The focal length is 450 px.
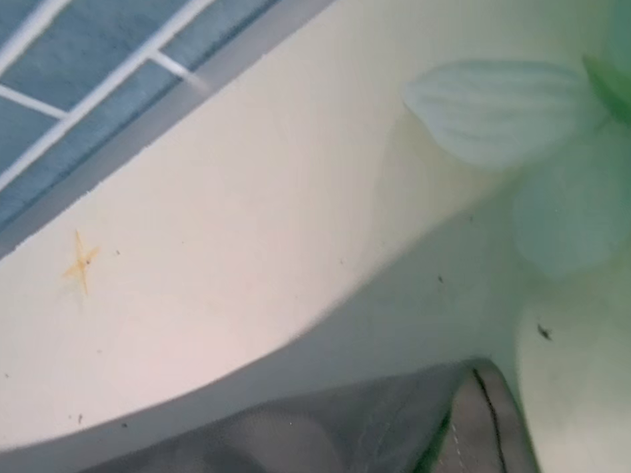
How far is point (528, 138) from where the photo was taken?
139 mm

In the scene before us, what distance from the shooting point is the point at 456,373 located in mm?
134

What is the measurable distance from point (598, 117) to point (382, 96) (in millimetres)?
74

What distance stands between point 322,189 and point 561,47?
0.303ft

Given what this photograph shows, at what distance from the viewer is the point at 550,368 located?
12.3cm

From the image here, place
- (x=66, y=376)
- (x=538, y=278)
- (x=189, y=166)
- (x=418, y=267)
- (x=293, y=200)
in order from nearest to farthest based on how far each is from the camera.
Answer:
(x=538, y=278) → (x=418, y=267) → (x=293, y=200) → (x=189, y=166) → (x=66, y=376)

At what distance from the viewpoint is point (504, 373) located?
0.425 ft

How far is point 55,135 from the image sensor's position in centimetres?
27.8

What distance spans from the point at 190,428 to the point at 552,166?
171mm

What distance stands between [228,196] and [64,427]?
149 mm

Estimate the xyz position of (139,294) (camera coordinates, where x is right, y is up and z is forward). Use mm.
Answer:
(-84, -28, 227)

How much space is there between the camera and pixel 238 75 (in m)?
0.216

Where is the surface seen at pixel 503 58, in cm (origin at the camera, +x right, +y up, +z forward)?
(6.3, 5.4, 14.9)

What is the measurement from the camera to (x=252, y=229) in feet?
0.640

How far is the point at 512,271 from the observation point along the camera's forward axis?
134mm

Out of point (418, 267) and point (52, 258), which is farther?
point (52, 258)

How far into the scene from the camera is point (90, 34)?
0.228m

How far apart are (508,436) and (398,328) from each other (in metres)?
0.047

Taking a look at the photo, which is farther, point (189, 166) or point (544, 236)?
point (189, 166)

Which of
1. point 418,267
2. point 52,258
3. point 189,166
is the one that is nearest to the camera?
point 418,267

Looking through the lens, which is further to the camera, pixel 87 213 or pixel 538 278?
pixel 87 213

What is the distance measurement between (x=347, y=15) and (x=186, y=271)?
12.3cm

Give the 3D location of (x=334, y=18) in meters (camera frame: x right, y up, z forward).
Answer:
(0.009, 0.081, 0.191)
